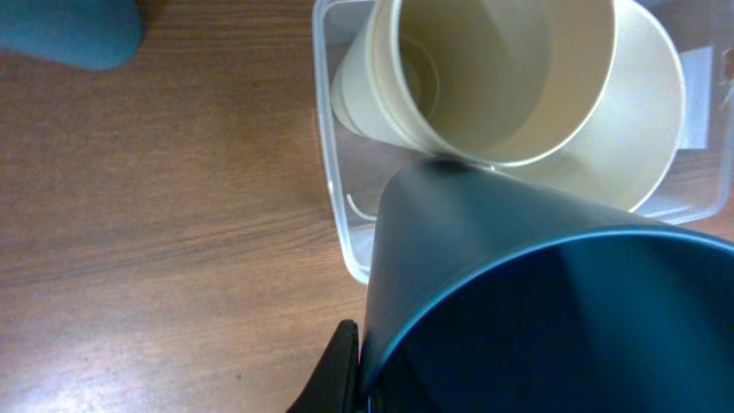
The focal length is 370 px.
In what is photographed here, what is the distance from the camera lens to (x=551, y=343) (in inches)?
5.07

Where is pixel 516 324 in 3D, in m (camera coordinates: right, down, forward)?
(0.055, 0.043, 0.137)

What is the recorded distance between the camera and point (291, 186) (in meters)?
0.32

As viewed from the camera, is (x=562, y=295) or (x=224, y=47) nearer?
(x=562, y=295)

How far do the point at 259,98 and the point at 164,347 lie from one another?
9.03 inches

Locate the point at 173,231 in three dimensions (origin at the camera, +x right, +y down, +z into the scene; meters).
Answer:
(-0.162, 0.020, 0.308)

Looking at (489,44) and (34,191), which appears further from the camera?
(34,191)

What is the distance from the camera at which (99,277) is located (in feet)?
0.99

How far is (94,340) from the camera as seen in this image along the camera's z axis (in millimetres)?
308

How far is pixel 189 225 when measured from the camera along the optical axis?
0.31 m

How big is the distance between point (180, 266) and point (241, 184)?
8.7 centimetres

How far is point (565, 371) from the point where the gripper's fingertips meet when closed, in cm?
7.4

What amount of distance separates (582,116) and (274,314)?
289 millimetres

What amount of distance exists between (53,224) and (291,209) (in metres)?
0.18

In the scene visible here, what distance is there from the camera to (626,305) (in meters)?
0.12

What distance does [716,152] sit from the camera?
29.9 centimetres

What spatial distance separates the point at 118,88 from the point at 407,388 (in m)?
0.32

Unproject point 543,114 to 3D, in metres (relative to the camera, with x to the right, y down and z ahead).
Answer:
(0.075, -0.040, 0.160)

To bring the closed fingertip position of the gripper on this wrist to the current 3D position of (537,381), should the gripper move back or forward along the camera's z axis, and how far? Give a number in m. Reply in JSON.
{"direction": "forward", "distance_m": 0.026}

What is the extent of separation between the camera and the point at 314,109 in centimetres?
31.6

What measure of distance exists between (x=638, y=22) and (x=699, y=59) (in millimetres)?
76

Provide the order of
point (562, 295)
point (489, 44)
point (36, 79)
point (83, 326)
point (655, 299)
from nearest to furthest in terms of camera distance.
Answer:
point (655, 299) → point (562, 295) → point (489, 44) → point (36, 79) → point (83, 326)

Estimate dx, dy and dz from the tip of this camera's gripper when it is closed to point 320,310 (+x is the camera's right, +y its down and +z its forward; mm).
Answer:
(-43, 62, 251)

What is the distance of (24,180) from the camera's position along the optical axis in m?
0.28

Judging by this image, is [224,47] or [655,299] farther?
[224,47]

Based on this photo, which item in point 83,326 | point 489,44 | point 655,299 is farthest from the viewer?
point 83,326

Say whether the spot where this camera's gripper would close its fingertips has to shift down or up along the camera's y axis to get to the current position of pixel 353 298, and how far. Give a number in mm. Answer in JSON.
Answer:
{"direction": "down", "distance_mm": 52}
